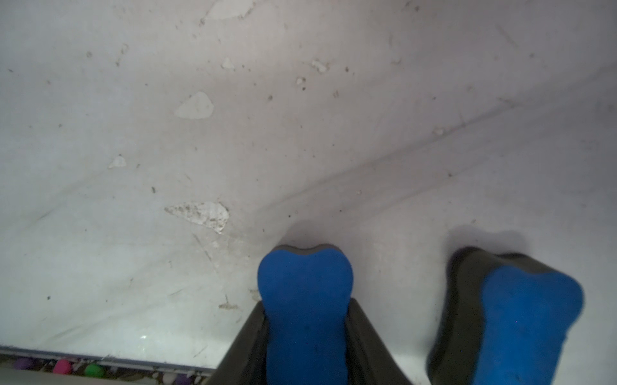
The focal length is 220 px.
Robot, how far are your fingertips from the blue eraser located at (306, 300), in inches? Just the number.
0.6
